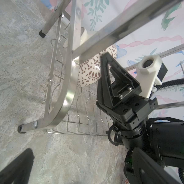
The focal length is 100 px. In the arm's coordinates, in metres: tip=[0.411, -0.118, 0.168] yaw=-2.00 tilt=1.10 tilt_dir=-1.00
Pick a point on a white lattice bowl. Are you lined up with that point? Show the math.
White lattice bowl: pixel (89, 75)
Spot straight below the gripper: (24, 145)
Error right in the image ≈ 0.036 m
Error up in the image ≈ 0.100 m
Image right, in the arm's axes = (cos(yaw), sin(yaw)) = (cos(-2.00), sin(-2.00)) = (-0.416, -0.909)
Image up, in the arm's axes = (-sin(yaw), cos(yaw)) = (0.909, -0.416)
Move = error right × image right + error up × image up = 0.036 × (-0.416, -0.909) + 0.100 × (0.909, -0.416) = (0.076, -0.074) m
New position = tip + move = (0.411, -0.118) + (0.076, -0.074) = (0.487, -0.192) m
Distance to move = √(0.076² + (-0.074)²) = 0.106 m
Lined up (within 0.02 m)? 0.106 ≥ 0.02, so no
